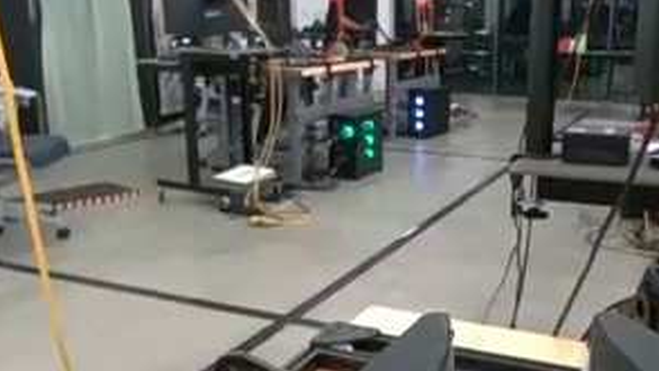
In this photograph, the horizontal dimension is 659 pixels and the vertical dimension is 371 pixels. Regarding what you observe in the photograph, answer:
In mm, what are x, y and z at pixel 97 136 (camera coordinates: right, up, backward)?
(-1669, 359, -5721)

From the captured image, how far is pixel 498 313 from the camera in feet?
9.597

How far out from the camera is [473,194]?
15.435 feet

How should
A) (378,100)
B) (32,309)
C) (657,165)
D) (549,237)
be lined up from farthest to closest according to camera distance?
(378,100), (549,237), (32,309), (657,165)

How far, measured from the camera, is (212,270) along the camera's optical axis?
11.652 ft

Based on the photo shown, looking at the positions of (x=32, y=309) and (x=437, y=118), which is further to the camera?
(x=437, y=118)

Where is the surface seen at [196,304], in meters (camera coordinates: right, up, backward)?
(-0.541, -0.503, -3.173)

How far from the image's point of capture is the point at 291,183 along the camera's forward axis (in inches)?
193.46

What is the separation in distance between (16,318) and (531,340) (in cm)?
272.4

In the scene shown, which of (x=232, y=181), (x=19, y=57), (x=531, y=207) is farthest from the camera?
(x=19, y=57)

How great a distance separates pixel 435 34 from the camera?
18.825 ft

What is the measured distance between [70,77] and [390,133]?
2.435 metres

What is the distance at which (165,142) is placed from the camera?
19.697ft

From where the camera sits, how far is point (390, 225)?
4.104m

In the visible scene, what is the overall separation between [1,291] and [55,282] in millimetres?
210

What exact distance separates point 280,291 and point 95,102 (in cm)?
305.8

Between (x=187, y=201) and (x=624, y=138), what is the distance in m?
3.871

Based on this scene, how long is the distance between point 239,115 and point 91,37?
4.885ft

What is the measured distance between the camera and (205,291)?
3.305 m

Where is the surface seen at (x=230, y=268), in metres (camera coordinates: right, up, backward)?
(-0.453, -0.398, -3.576)

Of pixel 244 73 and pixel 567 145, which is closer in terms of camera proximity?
pixel 567 145

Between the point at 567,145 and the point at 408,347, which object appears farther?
the point at 567,145

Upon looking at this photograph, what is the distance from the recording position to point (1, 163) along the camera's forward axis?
391.3cm
